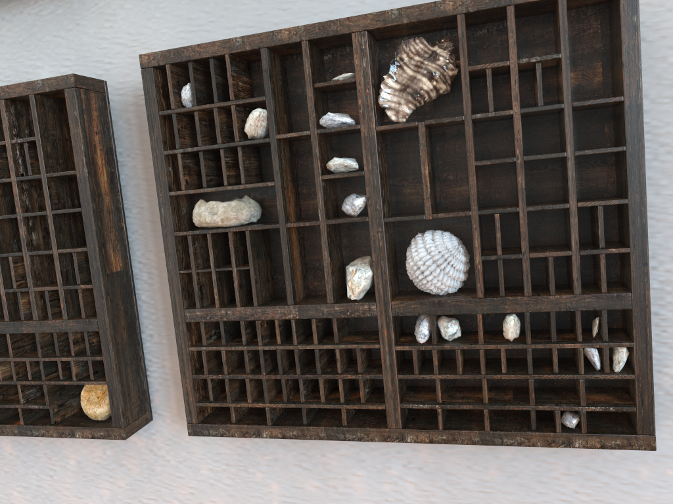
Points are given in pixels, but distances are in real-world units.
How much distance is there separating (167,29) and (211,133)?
0.16 metres

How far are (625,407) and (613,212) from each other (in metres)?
0.18

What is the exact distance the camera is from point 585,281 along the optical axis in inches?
22.1

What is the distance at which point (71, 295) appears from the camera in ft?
2.23

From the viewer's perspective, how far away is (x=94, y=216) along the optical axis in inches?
25.3

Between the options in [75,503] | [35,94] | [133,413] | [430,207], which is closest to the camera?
[430,207]

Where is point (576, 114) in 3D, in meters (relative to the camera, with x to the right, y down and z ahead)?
(0.22, -0.12, 0.54)

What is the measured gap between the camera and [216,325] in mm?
654

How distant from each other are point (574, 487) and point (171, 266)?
18.7 inches

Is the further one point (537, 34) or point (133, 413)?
point (133, 413)

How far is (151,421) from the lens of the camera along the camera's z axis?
2.38 feet

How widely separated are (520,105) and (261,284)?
308 millimetres

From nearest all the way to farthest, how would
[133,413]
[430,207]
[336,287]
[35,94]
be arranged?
[430,207] → [336,287] → [35,94] → [133,413]

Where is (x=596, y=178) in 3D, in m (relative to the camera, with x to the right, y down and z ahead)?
(0.24, -0.07, 0.55)

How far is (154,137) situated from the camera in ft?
2.00

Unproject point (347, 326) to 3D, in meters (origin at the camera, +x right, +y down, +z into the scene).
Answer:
(0.01, 0.08, 0.62)

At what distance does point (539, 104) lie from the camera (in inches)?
20.0

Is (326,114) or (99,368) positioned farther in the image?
(99,368)

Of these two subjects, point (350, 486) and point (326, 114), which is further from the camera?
point (350, 486)

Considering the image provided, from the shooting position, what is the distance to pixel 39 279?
0.69 m

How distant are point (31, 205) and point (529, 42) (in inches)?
22.6

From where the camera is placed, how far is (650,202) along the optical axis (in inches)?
21.7

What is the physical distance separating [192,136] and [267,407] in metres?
0.30
